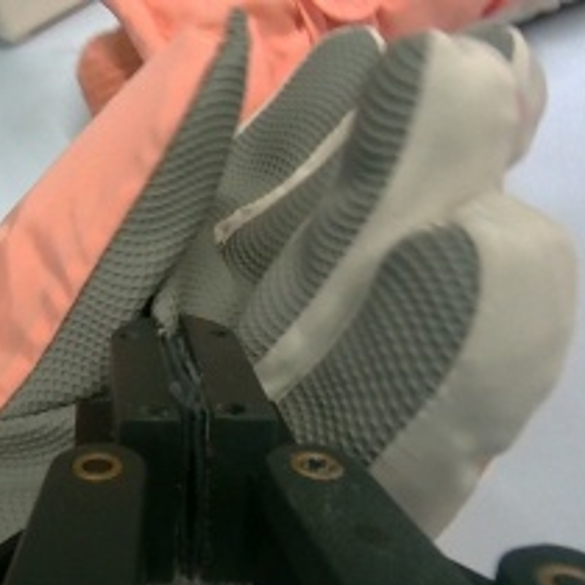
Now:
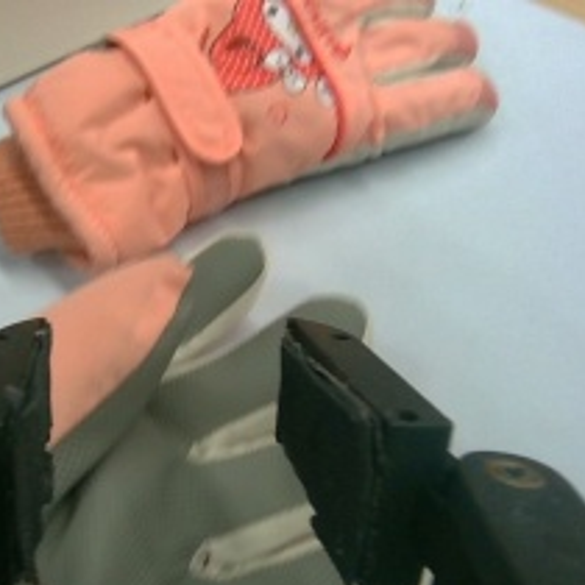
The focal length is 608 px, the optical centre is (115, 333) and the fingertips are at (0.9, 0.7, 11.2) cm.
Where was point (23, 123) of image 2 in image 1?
[118, 1]
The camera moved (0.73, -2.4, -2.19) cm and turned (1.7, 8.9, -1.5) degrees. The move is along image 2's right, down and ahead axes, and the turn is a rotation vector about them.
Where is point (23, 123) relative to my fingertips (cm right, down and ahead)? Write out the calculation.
In image 1: (118, 1)
Lens distortion: small
With the camera's turn undone = (118, 1) rotated by (-1.7, -8.9, 1.5) degrees = (32, 20)
Disparity in y = 20 − 123 = -103 px
Pixels from centre = 20 − 333 = -313 px
Depth = (focal length × move down − pixels from centre × move ahead) / disparity = (608 × (-2.4) − (-313) × (-2.19)) / (-103) = (-1459.2 − 685.47) / (-103) = -2144.67 / (-103) = 20.8 cm
Right of the camera = (x − centre x) × depth / focal length = (23 − 115) × 20.8 / 608 = -3.1 cm
Down from the camera = (y − centre y) × depth / focal length = (123 − 333) × 20.8 / 608 = -7.2 cm
From the fingertips = (right, down, depth) − fingertips = (-3.1, -7.2, 20.8) − (0.9, 0.7, 11.2) = (-4.0, -7.9, 9.6) cm
Is that point where the fingertips would close? no
